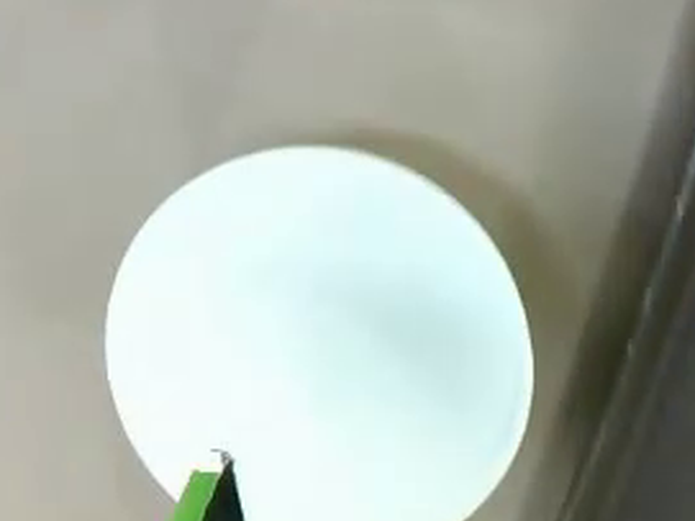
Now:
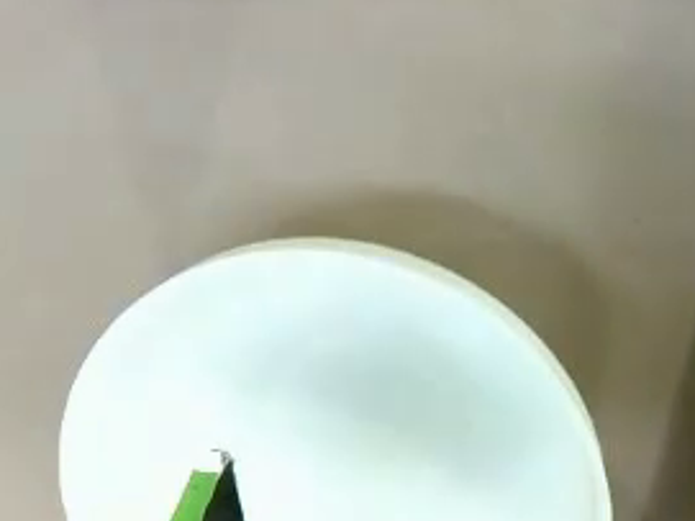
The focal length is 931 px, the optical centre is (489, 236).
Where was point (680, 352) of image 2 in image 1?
[593, 275]
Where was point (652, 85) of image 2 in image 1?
[583, 65]
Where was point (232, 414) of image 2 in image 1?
[251, 275]
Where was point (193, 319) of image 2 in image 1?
[231, 199]
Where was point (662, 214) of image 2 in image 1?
[585, 164]
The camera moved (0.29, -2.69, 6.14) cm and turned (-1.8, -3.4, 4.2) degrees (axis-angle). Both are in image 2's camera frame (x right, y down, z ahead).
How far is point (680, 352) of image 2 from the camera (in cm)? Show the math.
Match in image 1: (593, 275)
Lens distortion: small
Corrected for the turn = (593, 275) rotated by (1.8, 3.4, -4.2) degrees = (651, 236)
Shift in y = 236 − 352 = -116 px
Pixels from centre = 236 − 236 = 0 px
Depth = (focal length × move down − pixels from centre × move ahead) / shift = (931 × (-2.69) − 0 × 6.14) / (-116) = (-2504.39 − 0) / (-116) = -2504.39 / (-116) = 21.6 cm
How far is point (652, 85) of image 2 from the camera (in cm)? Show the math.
Match in image 1: (583, 65)
Lens distortion: small
Corrected for the turn = (583, 65) rotated by (1.8, 3.4, -4.2) degrees = (626, 25)
Shift in y = 25 − 85 = -60 px
Pixels from centre = 25 − 236 = -211 px
Depth = (focal length × move down − pixels from centre × move ahead) / shift = (931 × (-2.69) − (-211) × 6.14) / (-60) = (-2504.39 − (-1295.54)) / (-60) = -1208.85 / (-60) = 20.1 cm
